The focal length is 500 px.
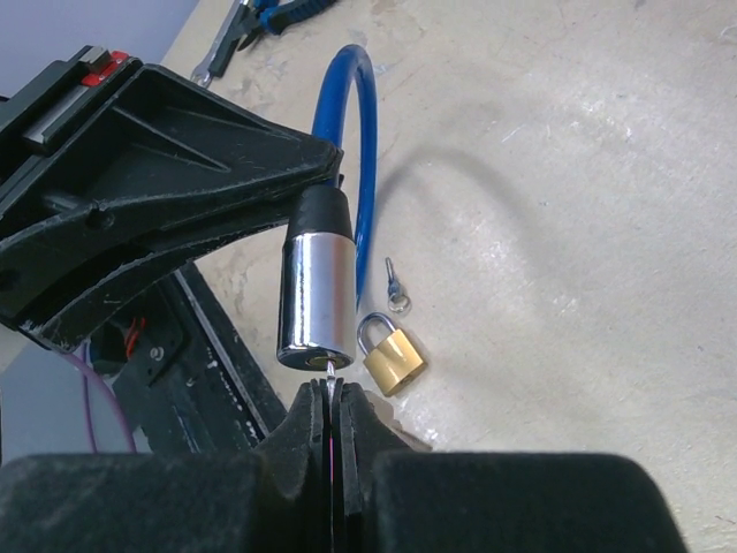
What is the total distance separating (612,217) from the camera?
0.298 metres

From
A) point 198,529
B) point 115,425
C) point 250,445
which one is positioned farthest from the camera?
point 115,425

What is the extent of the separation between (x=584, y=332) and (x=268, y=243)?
0.878 ft

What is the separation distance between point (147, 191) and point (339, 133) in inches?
2.92

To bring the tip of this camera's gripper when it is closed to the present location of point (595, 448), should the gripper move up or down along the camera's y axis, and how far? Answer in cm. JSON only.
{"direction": "down", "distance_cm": 6.5}

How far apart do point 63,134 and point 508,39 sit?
1.011ft

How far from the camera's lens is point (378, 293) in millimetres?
371

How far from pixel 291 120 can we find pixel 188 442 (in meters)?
0.307

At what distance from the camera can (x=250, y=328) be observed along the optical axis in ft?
1.419

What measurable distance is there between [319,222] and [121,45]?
0.594 meters

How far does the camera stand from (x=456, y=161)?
36.1cm

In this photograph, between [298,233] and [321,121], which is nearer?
[298,233]

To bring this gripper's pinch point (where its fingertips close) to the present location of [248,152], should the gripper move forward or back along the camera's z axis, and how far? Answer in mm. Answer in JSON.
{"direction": "forward", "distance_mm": 28}

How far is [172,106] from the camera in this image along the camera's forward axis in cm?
18.8

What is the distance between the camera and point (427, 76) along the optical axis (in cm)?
39.2

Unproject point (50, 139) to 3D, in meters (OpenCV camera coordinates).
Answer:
(-0.104, -0.045, 0.157)

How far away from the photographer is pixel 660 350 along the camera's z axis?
0.886 feet

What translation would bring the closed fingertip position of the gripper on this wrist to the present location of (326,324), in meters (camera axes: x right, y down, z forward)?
(-0.002, -0.014, 0.001)

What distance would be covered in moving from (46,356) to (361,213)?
487 mm

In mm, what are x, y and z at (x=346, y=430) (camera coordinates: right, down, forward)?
(-4, 29, 94)

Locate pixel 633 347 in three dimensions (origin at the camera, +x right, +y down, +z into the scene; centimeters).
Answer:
(14.3, 3.8, 27.7)

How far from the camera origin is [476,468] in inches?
1.35

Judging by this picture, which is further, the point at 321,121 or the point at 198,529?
the point at 321,121

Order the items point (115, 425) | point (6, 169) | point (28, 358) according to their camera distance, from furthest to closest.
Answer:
1. point (28, 358)
2. point (115, 425)
3. point (6, 169)

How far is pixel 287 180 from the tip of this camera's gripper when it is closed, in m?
0.067

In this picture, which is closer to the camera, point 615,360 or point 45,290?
point 45,290

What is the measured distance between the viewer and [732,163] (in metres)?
0.273
